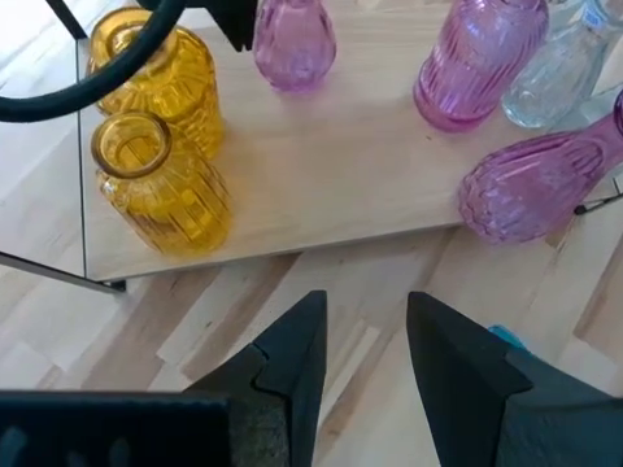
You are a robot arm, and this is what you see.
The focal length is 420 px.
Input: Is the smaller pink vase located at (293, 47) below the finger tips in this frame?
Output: No.
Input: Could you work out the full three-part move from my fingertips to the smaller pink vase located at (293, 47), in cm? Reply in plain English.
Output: Roughly 3.9cm to the left, 8.0cm up and 21.3cm forward.
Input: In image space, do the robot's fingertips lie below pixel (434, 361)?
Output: No.
